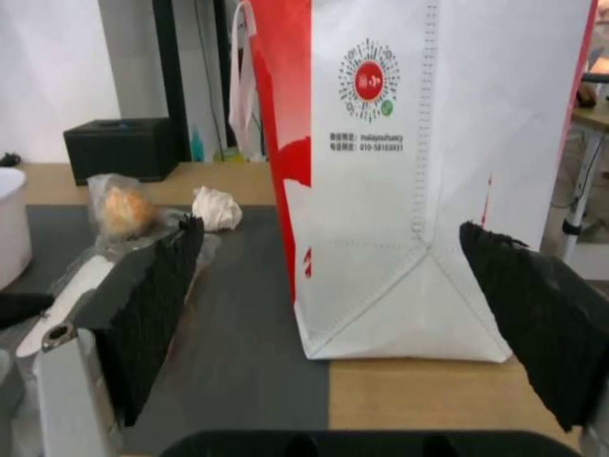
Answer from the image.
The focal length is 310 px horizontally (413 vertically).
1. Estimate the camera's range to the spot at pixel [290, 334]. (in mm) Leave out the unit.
351
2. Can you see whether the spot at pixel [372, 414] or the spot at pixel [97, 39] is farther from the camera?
spot at pixel [97, 39]
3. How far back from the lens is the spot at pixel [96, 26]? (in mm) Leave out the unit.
756
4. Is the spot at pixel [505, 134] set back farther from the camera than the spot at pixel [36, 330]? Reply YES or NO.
NO.
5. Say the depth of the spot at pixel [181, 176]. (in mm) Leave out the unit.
769
